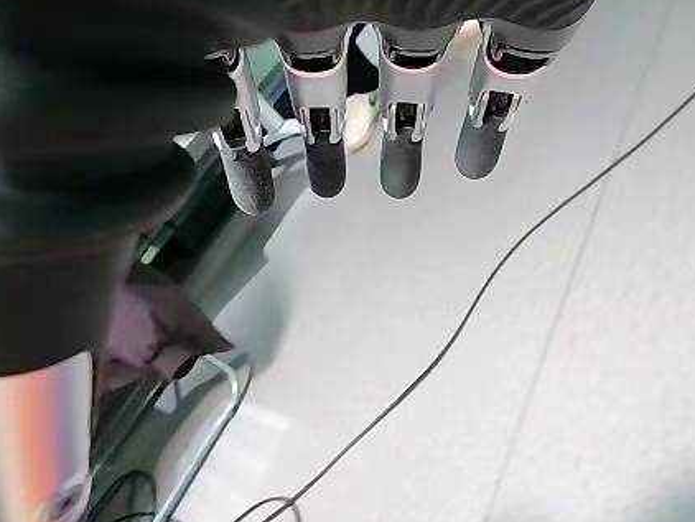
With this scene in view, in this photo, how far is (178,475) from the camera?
0.994m

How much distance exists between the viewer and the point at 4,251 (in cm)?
5.0

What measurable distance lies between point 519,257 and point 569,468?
0.323 m

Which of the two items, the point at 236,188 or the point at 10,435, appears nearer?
the point at 10,435

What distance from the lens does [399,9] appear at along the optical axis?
82mm

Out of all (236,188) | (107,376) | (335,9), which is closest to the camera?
(335,9)

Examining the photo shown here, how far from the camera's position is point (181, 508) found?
3.058 ft

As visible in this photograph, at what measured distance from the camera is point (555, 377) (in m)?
0.608

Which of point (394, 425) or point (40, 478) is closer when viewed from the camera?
point (40, 478)

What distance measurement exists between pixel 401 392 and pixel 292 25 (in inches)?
28.57

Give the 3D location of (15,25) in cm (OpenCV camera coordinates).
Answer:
(-2.4, -1.7, 4.1)

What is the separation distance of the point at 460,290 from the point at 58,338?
767mm

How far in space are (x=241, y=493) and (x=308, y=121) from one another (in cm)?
84.5

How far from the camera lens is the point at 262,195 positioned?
0.589ft

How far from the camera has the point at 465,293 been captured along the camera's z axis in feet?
2.592

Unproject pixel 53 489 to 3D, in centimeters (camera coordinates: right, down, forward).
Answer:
(-4.7, 3.7, 8.2)

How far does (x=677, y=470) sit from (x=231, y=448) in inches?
28.42

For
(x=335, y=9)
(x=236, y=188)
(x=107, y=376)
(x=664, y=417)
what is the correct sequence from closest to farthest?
1. (x=335, y=9)
2. (x=236, y=188)
3. (x=664, y=417)
4. (x=107, y=376)

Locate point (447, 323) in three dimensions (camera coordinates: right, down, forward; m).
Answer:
(0.151, 0.095, 0.779)

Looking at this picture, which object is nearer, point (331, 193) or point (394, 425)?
point (331, 193)

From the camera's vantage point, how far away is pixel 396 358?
805mm

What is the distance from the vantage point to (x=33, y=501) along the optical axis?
0.080 metres

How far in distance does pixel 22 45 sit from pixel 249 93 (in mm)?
86
